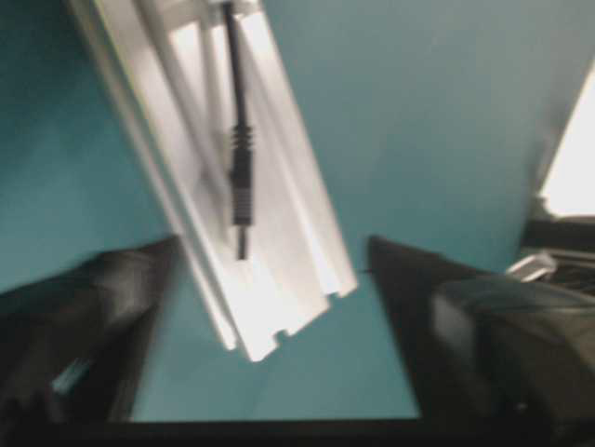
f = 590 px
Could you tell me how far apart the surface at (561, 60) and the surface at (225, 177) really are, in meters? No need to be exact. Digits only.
0.30
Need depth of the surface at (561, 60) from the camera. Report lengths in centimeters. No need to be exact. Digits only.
41
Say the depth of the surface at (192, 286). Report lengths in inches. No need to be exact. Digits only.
10
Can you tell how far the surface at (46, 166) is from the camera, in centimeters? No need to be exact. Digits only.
21
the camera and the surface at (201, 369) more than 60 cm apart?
no
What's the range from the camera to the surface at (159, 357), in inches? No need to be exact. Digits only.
9
